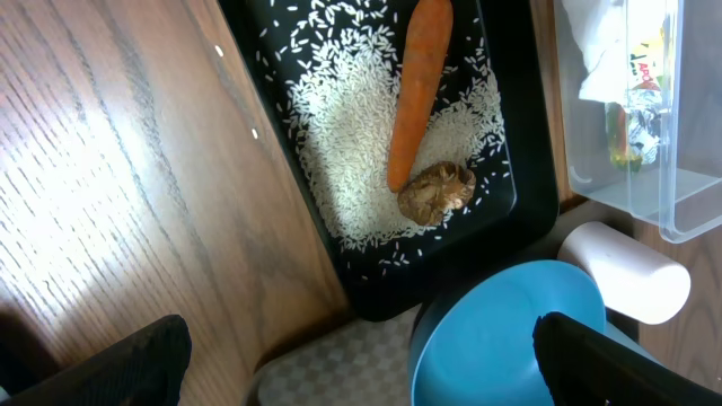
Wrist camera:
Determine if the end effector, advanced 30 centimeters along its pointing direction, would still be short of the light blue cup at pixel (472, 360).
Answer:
no
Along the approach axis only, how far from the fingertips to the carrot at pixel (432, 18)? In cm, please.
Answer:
19.2
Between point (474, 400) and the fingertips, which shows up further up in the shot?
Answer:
the fingertips
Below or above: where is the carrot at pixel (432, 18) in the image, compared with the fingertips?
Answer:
above
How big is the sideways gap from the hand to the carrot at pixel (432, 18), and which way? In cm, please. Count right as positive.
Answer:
4.4
